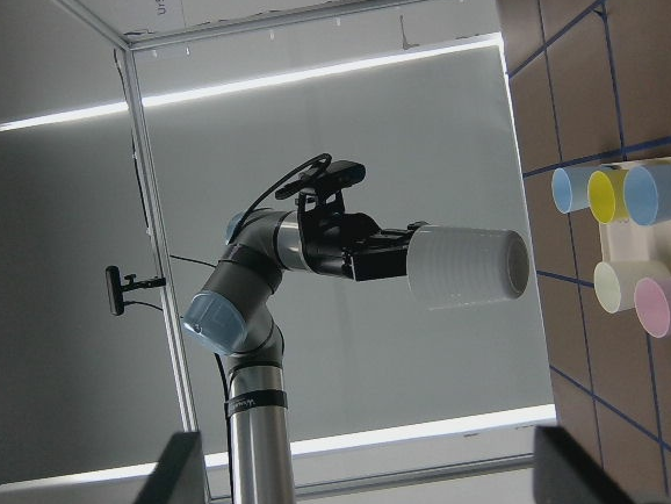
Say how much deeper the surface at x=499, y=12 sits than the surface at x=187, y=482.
By about 115.1 cm.
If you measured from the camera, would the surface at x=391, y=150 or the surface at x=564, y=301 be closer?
the surface at x=564, y=301
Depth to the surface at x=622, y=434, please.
I'd say 102.4 cm.
